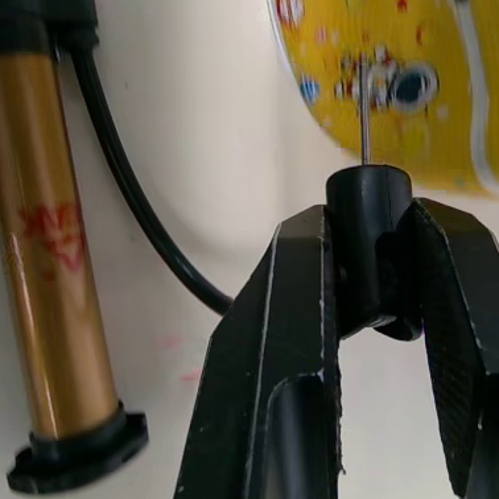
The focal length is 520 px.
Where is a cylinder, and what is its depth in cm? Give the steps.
Position in the image: (16, 85)
Edge pixels: (11, 55), (78, 433)
Apparent span = sqrt((78 - 11)^2 + (433 - 55)^2) = 384 px
Physical span ≈ 12.1 cm
Distance = focal length * physical span / apparent span = 520 * 12.1 / 384 = 16.4 cm
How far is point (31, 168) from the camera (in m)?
0.161
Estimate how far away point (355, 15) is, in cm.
16.7
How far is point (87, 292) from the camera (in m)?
0.169
